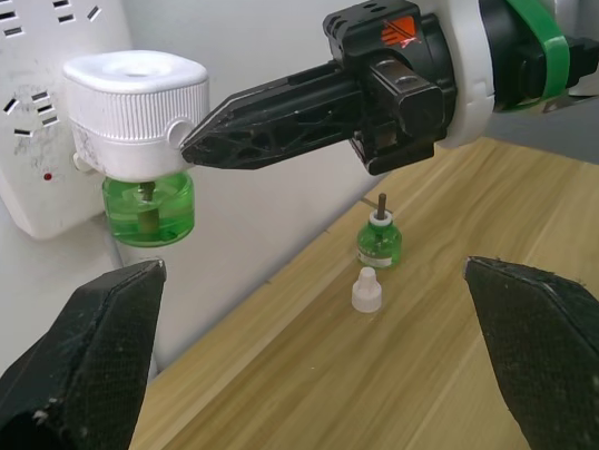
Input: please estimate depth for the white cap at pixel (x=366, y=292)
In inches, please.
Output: The white cap at pixel (x=366, y=292) sits about 16.0 in away.
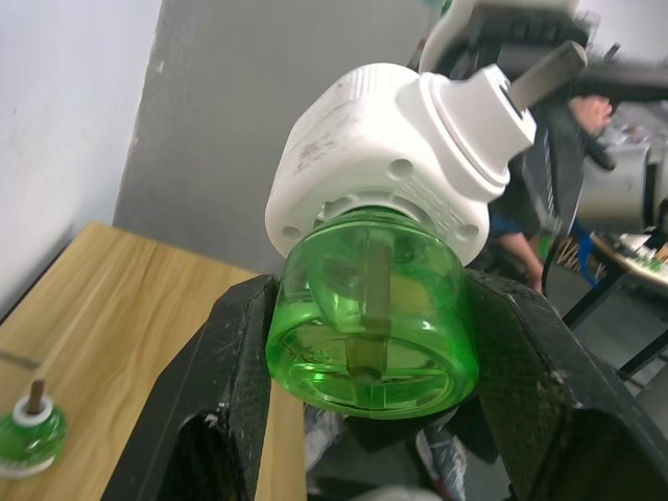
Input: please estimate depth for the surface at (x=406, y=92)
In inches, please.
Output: The surface at (x=406, y=92) sits about 3.8 in away.
